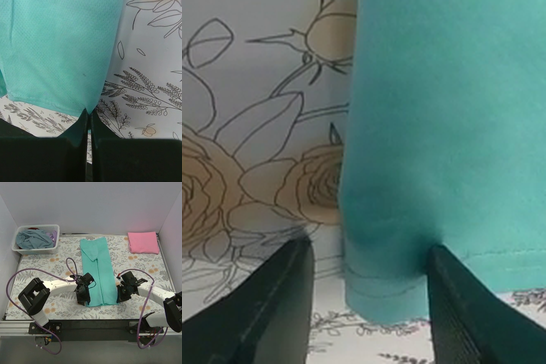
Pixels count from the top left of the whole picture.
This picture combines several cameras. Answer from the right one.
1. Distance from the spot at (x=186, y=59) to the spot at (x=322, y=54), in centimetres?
2.2
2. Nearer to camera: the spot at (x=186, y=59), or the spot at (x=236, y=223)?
spot at (x=186, y=59)
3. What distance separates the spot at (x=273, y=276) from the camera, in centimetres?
11.5
